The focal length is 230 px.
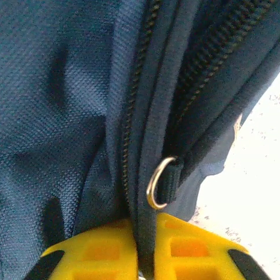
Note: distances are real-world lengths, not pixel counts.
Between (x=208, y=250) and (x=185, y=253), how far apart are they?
0.40 inches

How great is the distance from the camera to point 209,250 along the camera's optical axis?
63 millimetres

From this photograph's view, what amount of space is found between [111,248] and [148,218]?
0.56 inches

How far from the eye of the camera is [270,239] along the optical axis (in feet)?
1.90

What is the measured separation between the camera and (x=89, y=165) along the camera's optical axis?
0.08m

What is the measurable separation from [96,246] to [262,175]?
65.8 cm

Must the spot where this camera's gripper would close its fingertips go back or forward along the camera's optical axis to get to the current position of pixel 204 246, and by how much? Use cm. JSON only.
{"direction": "back", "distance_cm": 2.7}

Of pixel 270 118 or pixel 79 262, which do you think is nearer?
pixel 79 262

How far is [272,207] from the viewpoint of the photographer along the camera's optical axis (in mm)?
595

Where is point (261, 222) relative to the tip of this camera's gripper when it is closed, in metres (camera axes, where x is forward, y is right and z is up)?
(0.503, 0.319, -0.184)

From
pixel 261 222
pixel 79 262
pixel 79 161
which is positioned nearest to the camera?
pixel 79 262

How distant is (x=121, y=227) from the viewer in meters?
0.08

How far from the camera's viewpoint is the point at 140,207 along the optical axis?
0.07 metres

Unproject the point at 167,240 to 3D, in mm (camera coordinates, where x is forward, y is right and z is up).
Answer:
(68, 8, -30)

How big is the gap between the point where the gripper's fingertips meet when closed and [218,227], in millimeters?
618

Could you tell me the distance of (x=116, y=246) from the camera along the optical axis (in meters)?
0.07

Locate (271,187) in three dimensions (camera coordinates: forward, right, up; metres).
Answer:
(0.607, 0.353, -0.129)

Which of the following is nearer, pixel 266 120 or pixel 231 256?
pixel 231 256

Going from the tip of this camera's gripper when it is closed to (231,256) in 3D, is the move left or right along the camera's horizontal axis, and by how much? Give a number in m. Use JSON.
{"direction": "right", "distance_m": 0.022}

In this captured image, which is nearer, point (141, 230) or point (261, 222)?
point (141, 230)

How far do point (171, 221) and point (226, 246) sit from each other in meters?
0.02

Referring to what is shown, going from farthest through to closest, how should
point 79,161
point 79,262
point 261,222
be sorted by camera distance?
point 261,222
point 79,161
point 79,262

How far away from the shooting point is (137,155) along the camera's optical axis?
0.06 meters

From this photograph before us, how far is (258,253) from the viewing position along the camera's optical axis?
58.1 cm

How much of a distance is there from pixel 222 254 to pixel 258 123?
2.251 feet

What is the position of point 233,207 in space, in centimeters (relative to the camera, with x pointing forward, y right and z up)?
(63.1, 26.0, -18.5)
